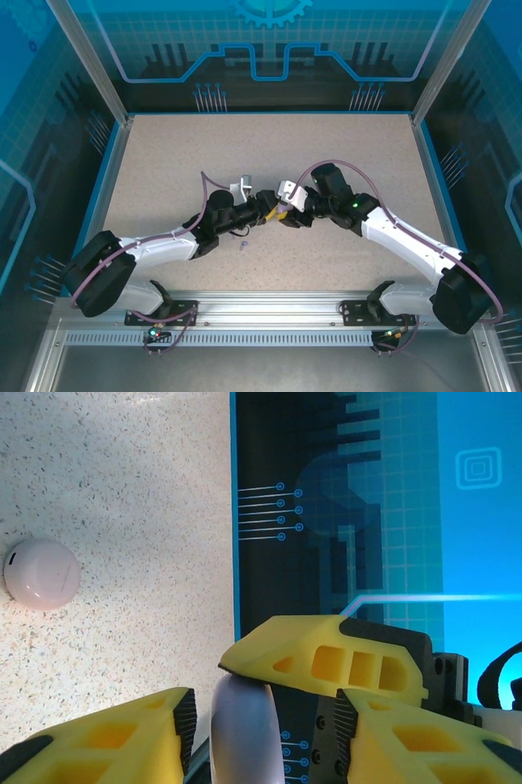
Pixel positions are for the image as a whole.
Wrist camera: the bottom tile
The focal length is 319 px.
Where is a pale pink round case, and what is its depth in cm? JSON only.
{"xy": [41, 574], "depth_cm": 20.5}
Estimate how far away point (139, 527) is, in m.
0.342
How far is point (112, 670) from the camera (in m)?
0.295
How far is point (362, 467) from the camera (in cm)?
65.1
